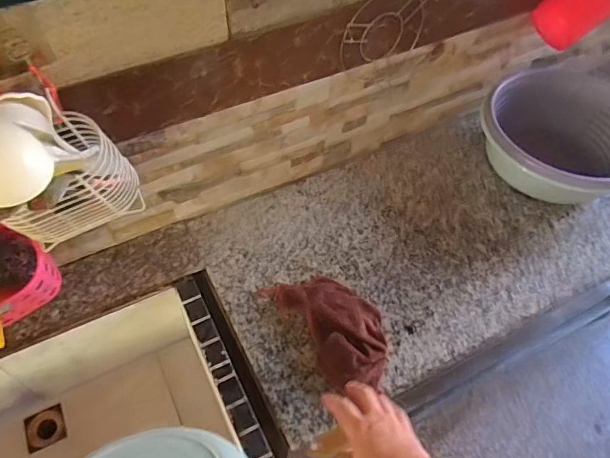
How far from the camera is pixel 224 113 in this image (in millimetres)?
690

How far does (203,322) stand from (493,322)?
1.516ft

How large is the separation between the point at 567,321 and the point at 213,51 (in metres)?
1.492

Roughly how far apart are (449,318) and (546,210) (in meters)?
0.329

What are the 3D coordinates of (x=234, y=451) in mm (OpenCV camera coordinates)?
(-75, 236, 480)

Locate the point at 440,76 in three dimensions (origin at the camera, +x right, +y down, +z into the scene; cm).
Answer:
(25.5, -28.6, 88.5)

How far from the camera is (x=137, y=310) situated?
0.832 meters

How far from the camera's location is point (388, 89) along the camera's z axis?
2.721 feet

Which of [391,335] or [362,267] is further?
[362,267]

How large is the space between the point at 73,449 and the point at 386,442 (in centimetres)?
61.1

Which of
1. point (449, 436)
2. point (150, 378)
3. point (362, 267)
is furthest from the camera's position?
point (449, 436)

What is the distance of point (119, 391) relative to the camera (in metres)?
0.854

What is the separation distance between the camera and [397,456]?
0.456 metres

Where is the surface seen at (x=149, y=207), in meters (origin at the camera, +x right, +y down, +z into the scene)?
(-0.259, -0.035, 0.758)

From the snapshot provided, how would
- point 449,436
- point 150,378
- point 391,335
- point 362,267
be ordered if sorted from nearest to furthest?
point 391,335
point 362,267
point 150,378
point 449,436

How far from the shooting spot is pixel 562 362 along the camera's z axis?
1539mm

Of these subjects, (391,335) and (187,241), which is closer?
(391,335)

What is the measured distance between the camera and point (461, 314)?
74.8 centimetres

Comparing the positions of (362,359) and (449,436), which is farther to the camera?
(449,436)

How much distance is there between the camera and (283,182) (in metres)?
0.871

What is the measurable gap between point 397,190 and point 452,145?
7.40 inches

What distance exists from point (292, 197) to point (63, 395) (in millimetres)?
567

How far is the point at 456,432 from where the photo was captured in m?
1.371
